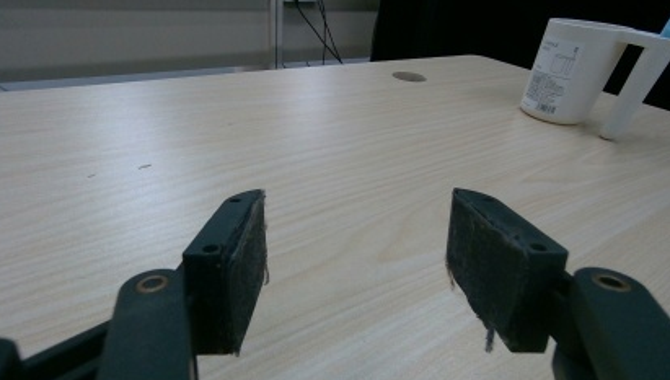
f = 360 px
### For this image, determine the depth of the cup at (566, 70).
It's about 361 mm away.

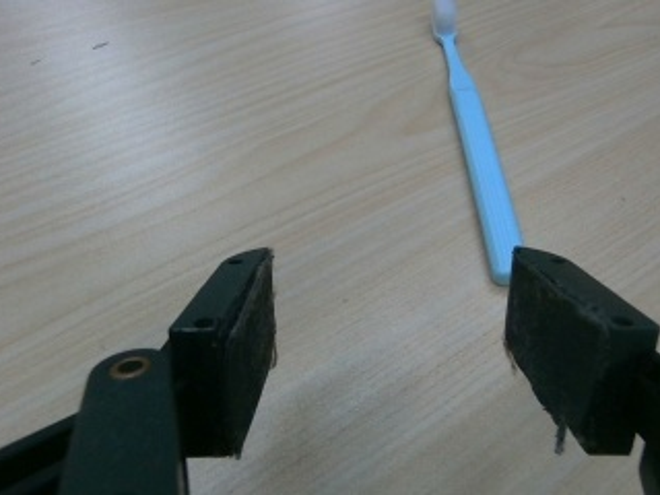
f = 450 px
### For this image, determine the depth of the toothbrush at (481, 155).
It's about 179 mm away.

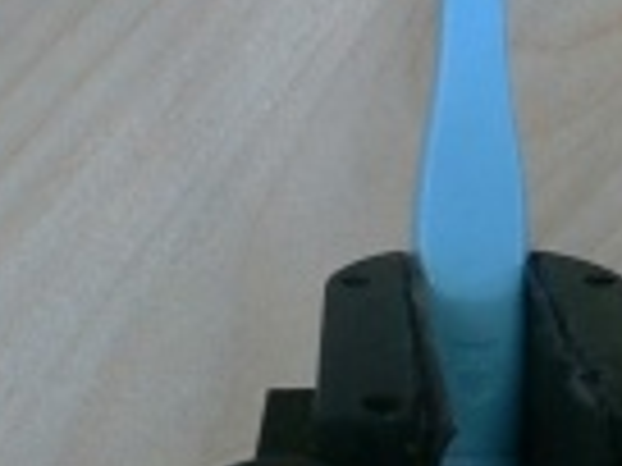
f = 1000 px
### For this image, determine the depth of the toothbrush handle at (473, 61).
It's about 87 mm away.

